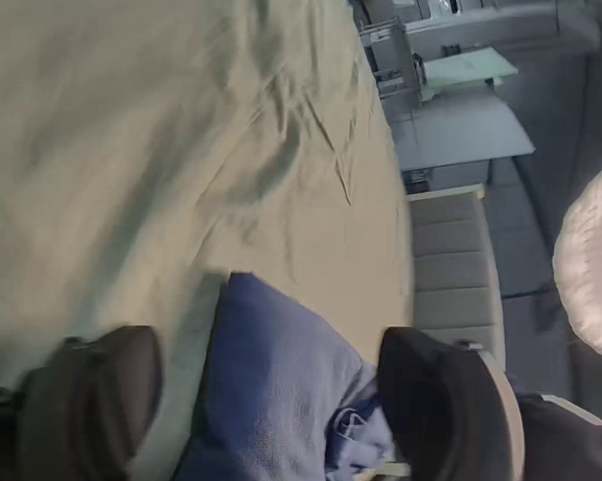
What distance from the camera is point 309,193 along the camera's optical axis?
1.067 feet

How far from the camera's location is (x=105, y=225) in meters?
0.12

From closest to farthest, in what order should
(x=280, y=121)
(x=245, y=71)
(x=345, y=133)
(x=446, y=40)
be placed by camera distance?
(x=245, y=71)
(x=280, y=121)
(x=345, y=133)
(x=446, y=40)

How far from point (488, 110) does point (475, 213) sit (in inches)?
108.35

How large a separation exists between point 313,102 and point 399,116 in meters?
3.78

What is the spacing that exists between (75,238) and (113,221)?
2.0 cm

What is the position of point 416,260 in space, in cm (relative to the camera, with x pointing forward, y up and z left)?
(121.4, -9.2, -46.8)

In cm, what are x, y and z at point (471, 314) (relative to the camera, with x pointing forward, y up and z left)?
(100.3, -28.2, -61.0)

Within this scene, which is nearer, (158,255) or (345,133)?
(158,255)

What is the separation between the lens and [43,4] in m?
0.07

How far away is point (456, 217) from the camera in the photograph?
1.25 metres

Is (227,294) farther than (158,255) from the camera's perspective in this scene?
Yes

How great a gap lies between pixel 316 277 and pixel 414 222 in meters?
1.12

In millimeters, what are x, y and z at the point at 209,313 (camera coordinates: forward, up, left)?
(176, -44, 53)

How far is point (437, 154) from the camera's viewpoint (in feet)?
9.54

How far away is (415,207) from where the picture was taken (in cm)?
137.0

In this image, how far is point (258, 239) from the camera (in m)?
0.23

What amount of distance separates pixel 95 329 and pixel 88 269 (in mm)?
26

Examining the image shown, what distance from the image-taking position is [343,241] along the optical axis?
433mm

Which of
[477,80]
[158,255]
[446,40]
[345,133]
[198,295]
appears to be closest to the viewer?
[158,255]

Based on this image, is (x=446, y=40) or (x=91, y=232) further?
(x=446, y=40)

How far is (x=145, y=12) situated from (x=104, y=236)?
127mm

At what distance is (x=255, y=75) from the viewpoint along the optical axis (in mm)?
236
